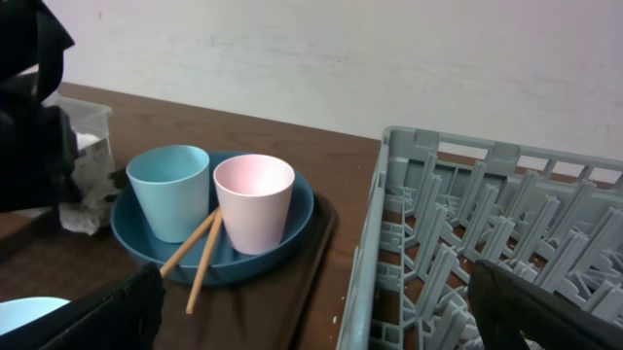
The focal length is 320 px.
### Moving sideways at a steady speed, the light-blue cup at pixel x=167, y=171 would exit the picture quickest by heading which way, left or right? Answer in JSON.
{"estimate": "left"}

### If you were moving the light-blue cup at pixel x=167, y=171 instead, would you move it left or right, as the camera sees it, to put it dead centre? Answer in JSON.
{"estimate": "right"}

